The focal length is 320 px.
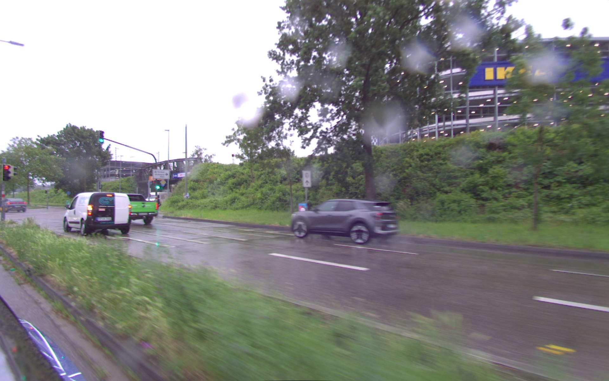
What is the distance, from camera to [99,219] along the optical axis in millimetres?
12344

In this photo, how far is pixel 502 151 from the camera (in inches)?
871

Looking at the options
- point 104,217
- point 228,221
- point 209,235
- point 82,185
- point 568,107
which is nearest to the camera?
point 568,107

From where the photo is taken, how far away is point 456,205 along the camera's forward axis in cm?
1825

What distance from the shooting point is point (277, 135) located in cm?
2044

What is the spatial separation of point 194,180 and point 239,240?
37.2m

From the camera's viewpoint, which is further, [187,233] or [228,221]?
[228,221]

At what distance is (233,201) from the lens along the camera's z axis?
3047cm

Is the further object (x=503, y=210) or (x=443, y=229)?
(x=503, y=210)

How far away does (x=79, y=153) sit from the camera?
222ft

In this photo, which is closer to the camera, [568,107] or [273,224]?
[568,107]

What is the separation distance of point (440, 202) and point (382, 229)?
10.2 metres

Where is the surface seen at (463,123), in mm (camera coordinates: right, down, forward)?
(30052, -11746, 58109)

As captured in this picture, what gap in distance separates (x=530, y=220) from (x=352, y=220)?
412 inches

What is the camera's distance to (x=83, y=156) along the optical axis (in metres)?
68.0

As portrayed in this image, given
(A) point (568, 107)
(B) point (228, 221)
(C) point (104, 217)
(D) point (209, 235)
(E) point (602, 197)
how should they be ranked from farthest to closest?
(B) point (228, 221), (E) point (602, 197), (D) point (209, 235), (C) point (104, 217), (A) point (568, 107)

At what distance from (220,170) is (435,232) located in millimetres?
39948

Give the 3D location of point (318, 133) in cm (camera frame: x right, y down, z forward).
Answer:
(111, -323, 1897)

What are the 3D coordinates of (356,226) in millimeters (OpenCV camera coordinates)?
(1972, 1256, 11075)

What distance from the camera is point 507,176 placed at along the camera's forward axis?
1949cm

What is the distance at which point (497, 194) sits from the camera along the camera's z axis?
18.4 meters

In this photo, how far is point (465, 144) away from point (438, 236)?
627 inches

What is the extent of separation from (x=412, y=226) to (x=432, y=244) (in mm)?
1490
